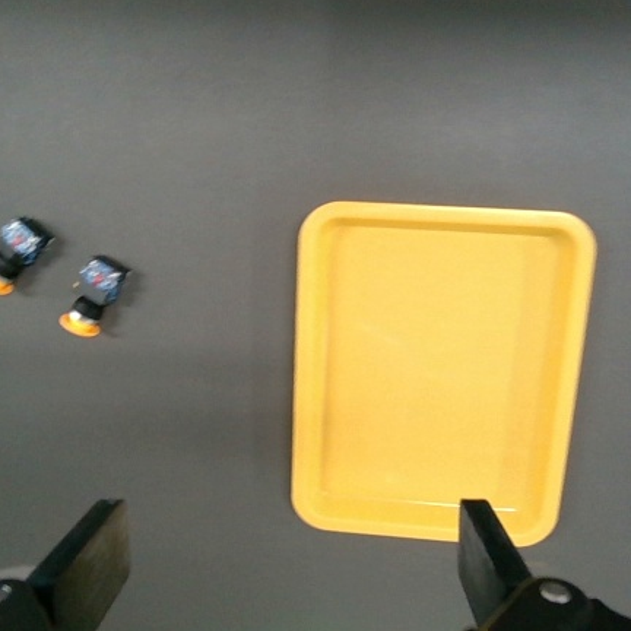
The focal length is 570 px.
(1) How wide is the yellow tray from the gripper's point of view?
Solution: It measures about 268 millimetres.
